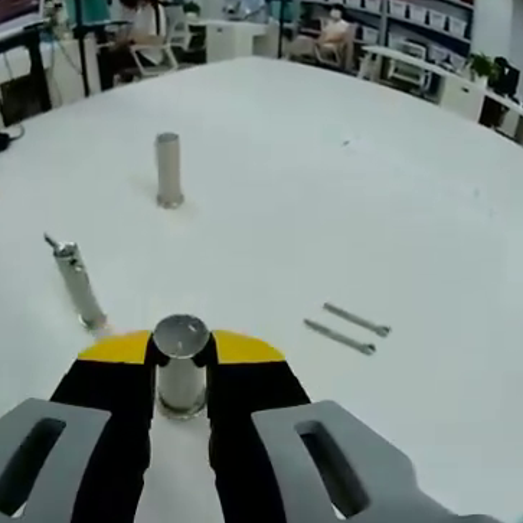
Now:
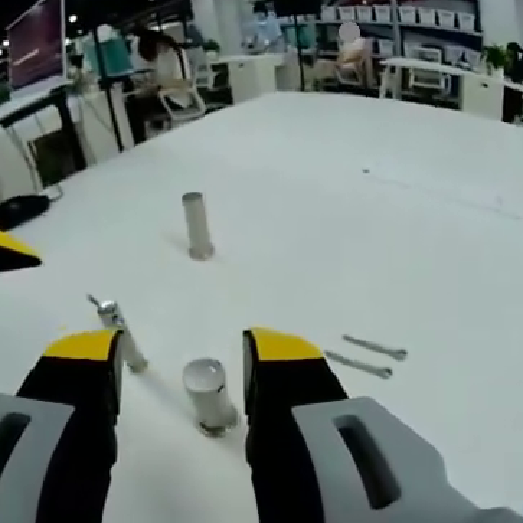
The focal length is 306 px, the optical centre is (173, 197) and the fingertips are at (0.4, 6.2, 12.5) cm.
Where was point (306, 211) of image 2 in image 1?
[283, 172]
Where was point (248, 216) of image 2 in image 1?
[221, 169]
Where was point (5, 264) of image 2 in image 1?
out of view
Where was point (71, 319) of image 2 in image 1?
[26, 263]
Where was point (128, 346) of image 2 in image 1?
[87, 296]
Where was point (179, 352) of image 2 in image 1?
[144, 306]
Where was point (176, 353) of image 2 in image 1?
[141, 307]
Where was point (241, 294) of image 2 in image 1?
[211, 249]
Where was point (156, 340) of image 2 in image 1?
[116, 290]
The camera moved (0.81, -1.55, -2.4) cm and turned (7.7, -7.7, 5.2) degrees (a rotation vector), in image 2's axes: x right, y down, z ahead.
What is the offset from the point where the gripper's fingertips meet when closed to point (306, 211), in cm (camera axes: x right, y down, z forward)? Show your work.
In image 1: (283, 172)
Lens distortion: too large to triangulate
Depth ≈ 33.0 cm
Right of the camera ≈ 15.3 cm
Down from the camera ≈ 1.5 cm
Offset = (right, down, depth) − fingertips = (15.3, 1.5, 33.0) − (0.4, 6.2, 12.5) = (14.9, -4.7, 20.5) cm
If I closed now, would that point be between the fingertips? no
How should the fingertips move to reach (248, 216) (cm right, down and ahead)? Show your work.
In image 1: (221, 169)
Lens distortion: too large to triangulate
Depth ≈ 34.5 cm
Right of the camera ≈ 8.6 cm
Down from the camera ≈ 2.2 cm
Offset = (right, down, depth) − fingertips = (8.6, 2.2, 34.5) − (0.4, 6.2, 12.5) = (8.2, -4.0, 22.0) cm
If I closed now, would that point be between the fingertips? no
